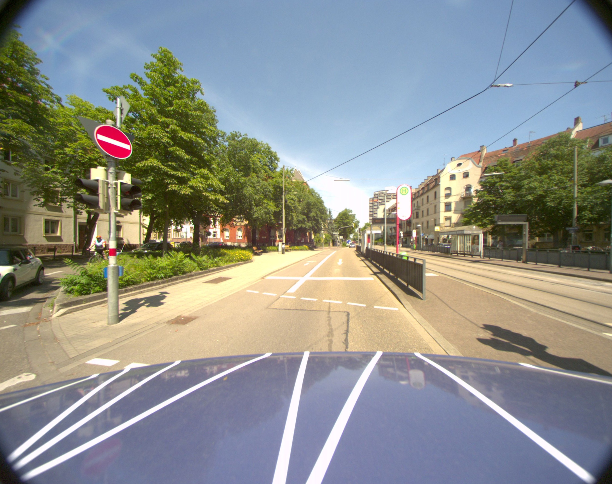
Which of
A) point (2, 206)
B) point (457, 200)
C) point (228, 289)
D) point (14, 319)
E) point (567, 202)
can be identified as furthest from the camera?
point (457, 200)

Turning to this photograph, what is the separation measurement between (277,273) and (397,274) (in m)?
6.29

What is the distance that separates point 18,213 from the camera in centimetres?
1855

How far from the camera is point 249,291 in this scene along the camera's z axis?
773 centimetres

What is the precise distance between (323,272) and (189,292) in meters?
7.67

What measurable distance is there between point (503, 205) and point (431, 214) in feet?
99.1

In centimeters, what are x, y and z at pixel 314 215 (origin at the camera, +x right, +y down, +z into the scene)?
(137, -542, 3996)

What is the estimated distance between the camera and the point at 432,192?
5488 centimetres

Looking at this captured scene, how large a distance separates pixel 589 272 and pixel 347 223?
64.5 metres

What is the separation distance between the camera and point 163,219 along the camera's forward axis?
37.8 ft

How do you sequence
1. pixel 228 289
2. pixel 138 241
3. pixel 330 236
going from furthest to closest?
pixel 330 236
pixel 138 241
pixel 228 289

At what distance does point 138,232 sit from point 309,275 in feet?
101

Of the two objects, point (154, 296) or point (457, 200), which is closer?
point (154, 296)

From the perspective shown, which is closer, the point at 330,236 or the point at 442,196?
the point at 442,196

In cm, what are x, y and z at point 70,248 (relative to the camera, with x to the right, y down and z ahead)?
(-2507, 40, 2273)

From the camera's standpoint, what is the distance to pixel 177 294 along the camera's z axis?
7.05 m

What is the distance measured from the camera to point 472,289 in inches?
330

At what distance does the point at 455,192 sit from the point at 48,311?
59834 mm

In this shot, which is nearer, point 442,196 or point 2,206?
point 2,206

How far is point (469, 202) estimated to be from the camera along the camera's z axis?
4635 centimetres

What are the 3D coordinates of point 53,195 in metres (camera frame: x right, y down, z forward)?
(-21.37, -4.11, 18.11)

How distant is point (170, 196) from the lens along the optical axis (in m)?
11.6

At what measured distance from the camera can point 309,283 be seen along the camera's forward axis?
33.4 ft
